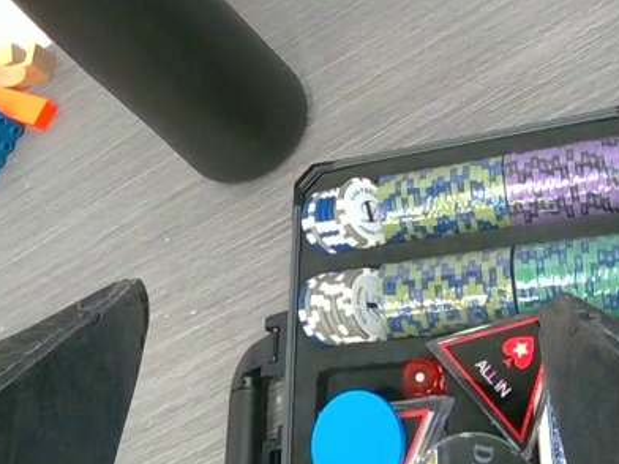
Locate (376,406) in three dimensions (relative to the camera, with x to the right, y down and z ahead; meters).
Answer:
(0.032, 0.082, 0.322)

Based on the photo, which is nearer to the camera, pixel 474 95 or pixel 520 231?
pixel 520 231

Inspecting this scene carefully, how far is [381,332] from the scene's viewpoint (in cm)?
34.7

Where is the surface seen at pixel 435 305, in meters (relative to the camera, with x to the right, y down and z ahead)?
(0.060, 0.035, 0.323)

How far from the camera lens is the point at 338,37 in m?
0.503

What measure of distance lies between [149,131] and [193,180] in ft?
0.234

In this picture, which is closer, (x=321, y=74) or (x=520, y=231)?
(x=520, y=231)

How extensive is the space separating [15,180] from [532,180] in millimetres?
454

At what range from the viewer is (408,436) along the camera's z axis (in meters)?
0.313

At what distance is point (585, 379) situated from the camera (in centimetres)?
11.9

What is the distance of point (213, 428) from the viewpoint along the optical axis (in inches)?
16.81

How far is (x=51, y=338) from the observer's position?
0.366ft

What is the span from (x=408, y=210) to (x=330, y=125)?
0.146 meters

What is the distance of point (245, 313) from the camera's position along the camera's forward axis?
44.8 centimetres

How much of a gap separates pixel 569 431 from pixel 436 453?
0.187m

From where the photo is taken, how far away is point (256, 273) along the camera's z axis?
456mm

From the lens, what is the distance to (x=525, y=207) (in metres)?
0.326

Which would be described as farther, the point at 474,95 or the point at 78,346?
the point at 474,95

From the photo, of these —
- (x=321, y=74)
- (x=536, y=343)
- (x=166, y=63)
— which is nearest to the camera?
(x=536, y=343)

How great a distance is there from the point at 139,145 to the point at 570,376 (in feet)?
1.553

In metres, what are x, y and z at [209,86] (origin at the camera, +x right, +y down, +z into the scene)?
(-0.059, -0.087, 0.409)

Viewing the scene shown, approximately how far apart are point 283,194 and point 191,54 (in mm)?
120

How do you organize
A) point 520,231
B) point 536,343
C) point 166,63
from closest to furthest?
point 536,343, point 520,231, point 166,63
